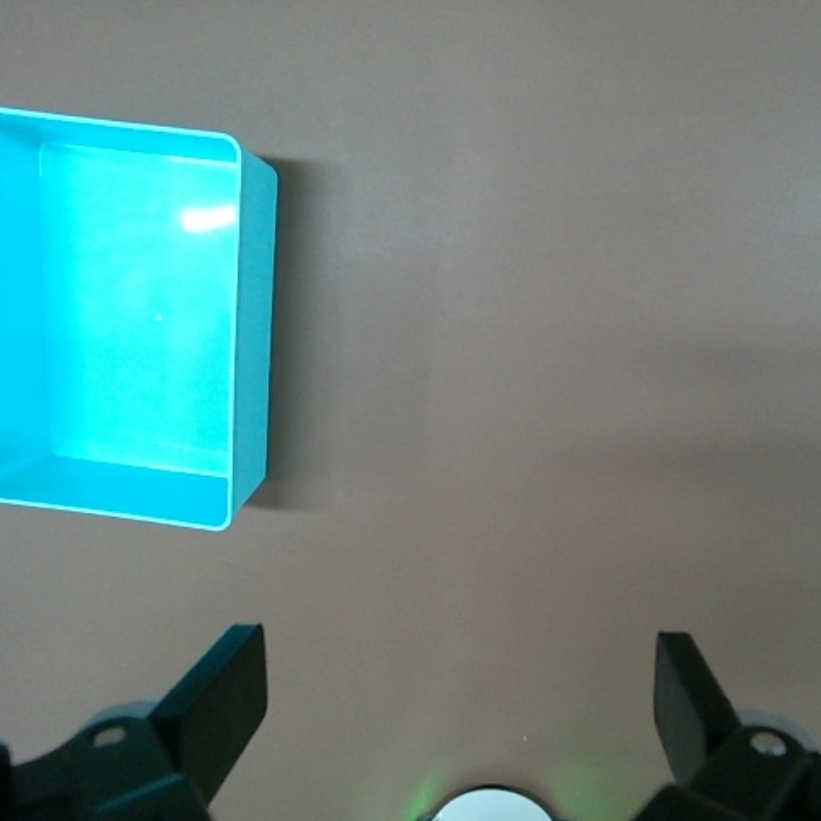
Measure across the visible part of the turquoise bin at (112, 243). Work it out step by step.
Physical size ≈ 32.4 cm
Edge pixels: (99, 513), (114, 121)
Apparent size = √((114 - 99)² + (513 - 121)²) = 392 px
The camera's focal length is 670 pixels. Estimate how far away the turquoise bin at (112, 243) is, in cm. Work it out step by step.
Depth = focal length · physical size / apparent size = 670 · 32.4 / 392 = 55.4 cm
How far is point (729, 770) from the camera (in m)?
0.100
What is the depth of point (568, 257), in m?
0.602
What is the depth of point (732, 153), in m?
0.578
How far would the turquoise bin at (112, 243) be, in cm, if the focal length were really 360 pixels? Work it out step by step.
Depth = focal length · physical size / apparent size = 360 · 32.4 / 392 = 29.8 cm
